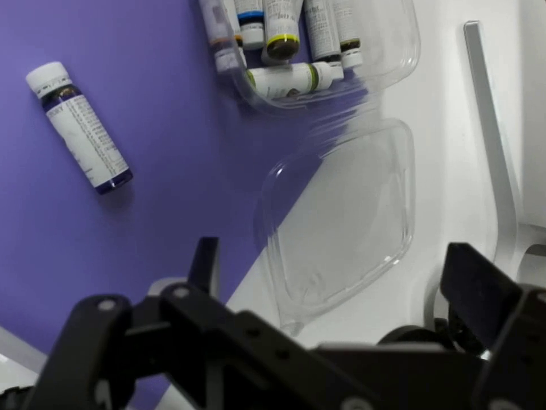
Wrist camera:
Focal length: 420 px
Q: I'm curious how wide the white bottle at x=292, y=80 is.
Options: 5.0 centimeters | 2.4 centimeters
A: 2.4 centimeters
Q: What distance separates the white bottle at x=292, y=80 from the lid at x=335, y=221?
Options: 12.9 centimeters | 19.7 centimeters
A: 12.9 centimeters
